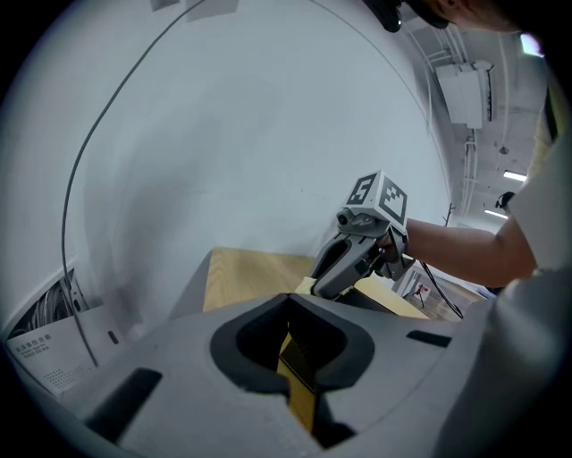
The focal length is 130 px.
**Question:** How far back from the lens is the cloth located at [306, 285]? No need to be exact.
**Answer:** about 16 centimeters

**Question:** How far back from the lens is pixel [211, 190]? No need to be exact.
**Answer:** about 33 centimeters

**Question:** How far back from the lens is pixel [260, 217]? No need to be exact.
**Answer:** about 41 centimeters

